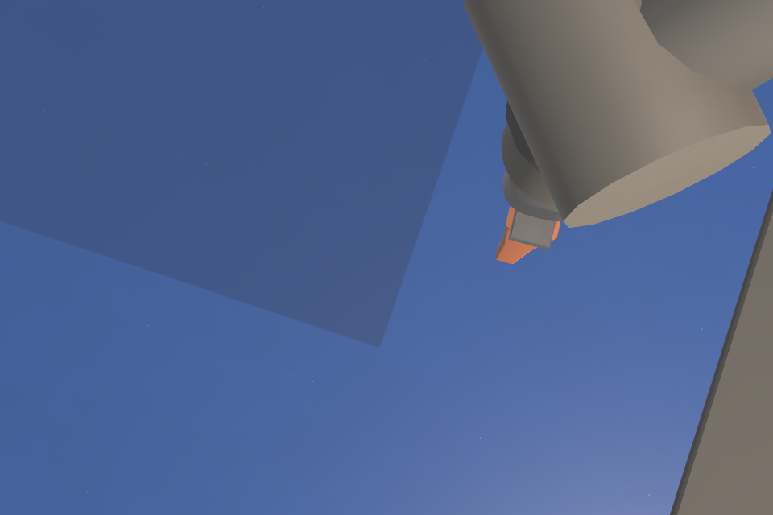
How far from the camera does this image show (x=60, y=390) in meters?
2.075

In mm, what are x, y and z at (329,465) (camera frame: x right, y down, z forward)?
(-49, 179, 2062)

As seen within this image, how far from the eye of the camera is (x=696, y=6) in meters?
1.039

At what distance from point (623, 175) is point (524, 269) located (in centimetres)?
105.5

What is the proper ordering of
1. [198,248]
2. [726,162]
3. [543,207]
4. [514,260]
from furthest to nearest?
[198,248] > [514,260] > [543,207] > [726,162]

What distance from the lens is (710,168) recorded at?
1.114 metres

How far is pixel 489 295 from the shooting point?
209.2cm

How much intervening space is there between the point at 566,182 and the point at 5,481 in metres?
1.099

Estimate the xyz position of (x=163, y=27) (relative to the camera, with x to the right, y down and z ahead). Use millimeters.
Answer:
(-200, -206, 2141)

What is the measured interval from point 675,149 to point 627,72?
1.57 inches

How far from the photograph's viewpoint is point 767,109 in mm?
2126

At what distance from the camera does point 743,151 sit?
3.636 ft

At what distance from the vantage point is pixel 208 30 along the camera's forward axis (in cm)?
214.1

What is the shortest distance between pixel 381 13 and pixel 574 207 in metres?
1.100

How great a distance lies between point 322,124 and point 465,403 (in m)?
0.280

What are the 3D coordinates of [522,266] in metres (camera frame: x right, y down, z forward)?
(0.120, 0.008, 2.097)

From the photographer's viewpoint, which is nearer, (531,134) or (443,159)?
(531,134)

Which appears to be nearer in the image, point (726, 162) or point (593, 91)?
point (593, 91)

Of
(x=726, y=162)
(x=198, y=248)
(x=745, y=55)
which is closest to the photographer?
(x=745, y=55)

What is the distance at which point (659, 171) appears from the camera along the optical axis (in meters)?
1.067

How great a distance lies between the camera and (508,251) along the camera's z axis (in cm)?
131.9

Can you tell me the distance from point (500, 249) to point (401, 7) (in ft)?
2.803

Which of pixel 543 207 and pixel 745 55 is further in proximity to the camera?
pixel 543 207
